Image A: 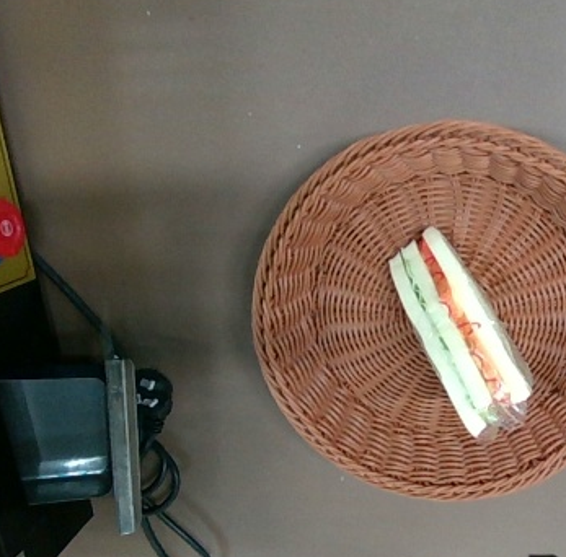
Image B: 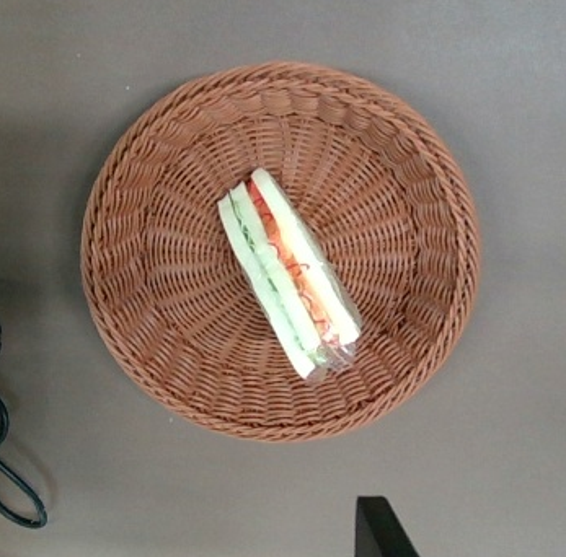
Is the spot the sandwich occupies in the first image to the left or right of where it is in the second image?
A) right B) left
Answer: A
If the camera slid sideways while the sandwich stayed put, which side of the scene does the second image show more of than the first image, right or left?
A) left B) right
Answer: B
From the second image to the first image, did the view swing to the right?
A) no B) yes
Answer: A
